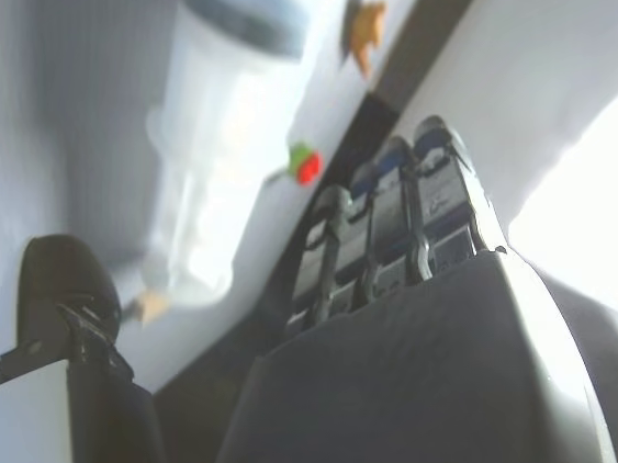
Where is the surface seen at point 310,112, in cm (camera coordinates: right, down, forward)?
(0.2, -12.9, 40.1)

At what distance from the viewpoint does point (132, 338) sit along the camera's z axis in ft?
1.365

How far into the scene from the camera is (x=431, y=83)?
588 millimetres

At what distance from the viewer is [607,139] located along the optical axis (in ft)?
1.684

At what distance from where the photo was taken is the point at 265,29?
0.169 meters

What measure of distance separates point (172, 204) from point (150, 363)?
1.149 feet

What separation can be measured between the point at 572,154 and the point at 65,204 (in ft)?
2.123

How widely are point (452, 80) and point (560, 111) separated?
0.168m

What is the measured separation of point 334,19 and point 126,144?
0.676 ft

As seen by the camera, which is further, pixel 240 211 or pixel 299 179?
pixel 299 179

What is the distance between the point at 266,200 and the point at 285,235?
17.7 centimetres

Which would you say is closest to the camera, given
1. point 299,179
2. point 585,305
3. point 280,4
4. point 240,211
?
point 280,4

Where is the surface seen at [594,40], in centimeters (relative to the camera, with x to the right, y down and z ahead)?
(38.9, -26.3, 46.6)

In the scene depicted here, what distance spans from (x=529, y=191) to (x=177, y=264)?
1.882 ft

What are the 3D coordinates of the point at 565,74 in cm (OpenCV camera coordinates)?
(37.0, -22.8, 49.8)

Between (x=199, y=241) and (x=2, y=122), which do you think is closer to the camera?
(x=2, y=122)

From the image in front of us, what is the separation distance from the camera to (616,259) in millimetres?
581

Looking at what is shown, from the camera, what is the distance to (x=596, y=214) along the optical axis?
0.564 metres

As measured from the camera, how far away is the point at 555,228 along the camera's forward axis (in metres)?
0.603

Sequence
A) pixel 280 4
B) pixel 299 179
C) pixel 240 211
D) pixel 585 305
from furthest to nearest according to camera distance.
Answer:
pixel 585 305 > pixel 299 179 > pixel 240 211 > pixel 280 4

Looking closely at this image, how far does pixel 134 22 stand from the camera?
0.636 feet

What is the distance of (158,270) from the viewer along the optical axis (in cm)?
30.2

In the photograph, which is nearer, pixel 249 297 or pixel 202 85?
pixel 202 85
